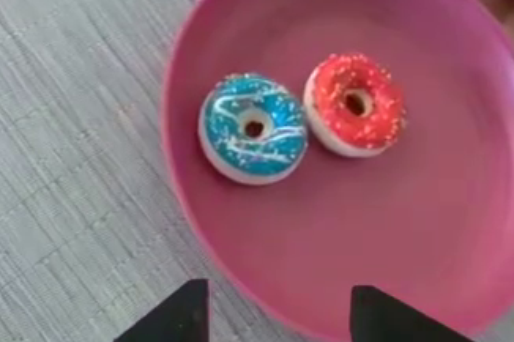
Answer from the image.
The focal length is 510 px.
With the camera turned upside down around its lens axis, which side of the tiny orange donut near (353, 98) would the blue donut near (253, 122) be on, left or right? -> right
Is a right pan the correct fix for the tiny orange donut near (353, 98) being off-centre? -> yes
